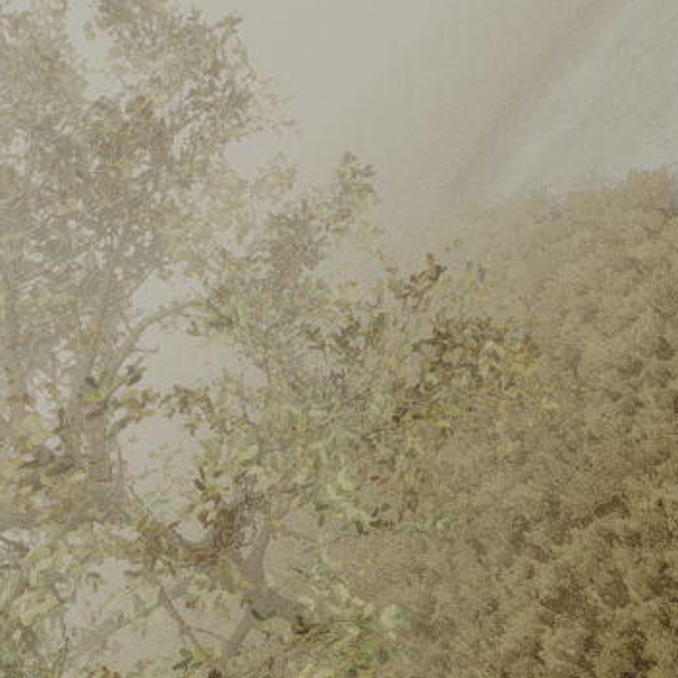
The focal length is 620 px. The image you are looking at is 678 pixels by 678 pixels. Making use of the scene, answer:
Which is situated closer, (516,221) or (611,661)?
(611,661)

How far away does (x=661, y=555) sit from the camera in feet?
23.3

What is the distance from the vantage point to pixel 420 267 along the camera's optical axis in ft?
56.2

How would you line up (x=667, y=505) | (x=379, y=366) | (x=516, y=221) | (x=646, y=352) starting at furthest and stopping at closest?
(x=516, y=221)
(x=646, y=352)
(x=667, y=505)
(x=379, y=366)

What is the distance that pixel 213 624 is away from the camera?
43.7 feet

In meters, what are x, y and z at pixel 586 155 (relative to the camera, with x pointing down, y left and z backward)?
(-4.33, -5.87, -15.51)

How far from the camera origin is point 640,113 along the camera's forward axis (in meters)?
15.0

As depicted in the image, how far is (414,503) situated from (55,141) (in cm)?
585

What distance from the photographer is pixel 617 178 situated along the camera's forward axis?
13.7 meters

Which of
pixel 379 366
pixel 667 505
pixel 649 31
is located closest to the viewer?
pixel 379 366

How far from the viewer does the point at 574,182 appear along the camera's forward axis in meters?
15.0

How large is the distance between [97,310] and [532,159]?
43.7 ft

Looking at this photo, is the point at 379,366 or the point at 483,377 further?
the point at 483,377

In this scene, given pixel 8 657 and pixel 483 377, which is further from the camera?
pixel 483 377

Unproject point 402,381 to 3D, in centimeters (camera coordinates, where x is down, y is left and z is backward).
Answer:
(42, -59, -587)

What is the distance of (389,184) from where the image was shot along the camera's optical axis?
25215 mm

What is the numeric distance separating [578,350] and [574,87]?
11.0 meters

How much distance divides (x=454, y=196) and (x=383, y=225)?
9.74 ft

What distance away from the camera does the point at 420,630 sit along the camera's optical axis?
9.17 metres

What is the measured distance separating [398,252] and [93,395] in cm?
1470

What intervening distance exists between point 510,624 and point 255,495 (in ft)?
12.2
